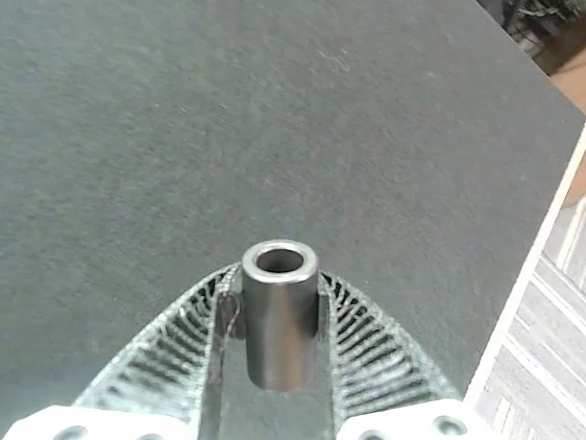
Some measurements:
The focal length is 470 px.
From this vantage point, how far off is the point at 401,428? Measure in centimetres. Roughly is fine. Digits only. 8
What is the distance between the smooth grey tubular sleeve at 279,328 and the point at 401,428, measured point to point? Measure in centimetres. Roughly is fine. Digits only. 5
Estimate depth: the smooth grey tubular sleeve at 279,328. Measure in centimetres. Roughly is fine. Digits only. 12
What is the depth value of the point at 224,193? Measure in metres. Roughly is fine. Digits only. 0.21
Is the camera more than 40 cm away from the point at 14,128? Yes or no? no
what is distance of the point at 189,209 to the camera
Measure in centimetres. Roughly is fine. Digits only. 20
